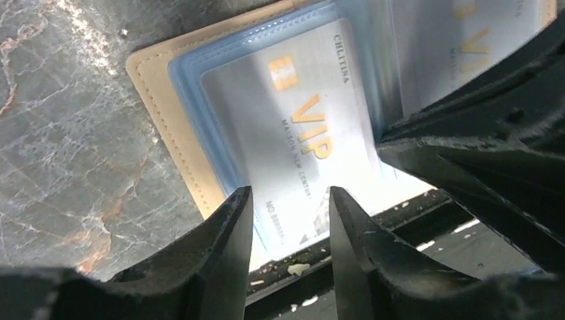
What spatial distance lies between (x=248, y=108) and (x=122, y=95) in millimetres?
43

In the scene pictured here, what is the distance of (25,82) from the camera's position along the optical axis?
132 millimetres

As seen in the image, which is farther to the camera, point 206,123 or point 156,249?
point 156,249

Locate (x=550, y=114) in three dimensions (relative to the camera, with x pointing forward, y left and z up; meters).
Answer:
(0.072, -0.049, 0.008)

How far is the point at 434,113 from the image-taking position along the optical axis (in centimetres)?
13.1

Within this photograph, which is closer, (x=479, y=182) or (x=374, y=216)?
(x=479, y=182)

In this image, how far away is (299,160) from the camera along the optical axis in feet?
0.533

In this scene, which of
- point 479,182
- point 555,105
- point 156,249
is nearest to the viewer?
point 555,105

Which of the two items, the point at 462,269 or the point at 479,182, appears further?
the point at 462,269

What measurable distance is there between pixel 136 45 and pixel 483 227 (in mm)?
192

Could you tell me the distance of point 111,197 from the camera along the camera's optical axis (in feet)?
0.523

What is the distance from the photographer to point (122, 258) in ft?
0.574

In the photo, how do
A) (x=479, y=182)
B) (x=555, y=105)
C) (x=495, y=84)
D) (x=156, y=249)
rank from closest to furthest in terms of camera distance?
(x=555, y=105), (x=495, y=84), (x=479, y=182), (x=156, y=249)

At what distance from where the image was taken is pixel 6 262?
164 mm

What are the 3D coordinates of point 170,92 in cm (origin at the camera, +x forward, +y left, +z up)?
(14.2, 3.9, 2.4)

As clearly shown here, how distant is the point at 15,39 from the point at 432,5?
13.9cm

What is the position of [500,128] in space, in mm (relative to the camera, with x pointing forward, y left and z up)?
(94, -52, 7)

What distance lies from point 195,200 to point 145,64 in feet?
0.192

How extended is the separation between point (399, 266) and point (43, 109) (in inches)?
4.89

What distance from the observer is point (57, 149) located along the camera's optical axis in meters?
0.145

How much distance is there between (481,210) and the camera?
0.139m

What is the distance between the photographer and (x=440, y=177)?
14.5 centimetres
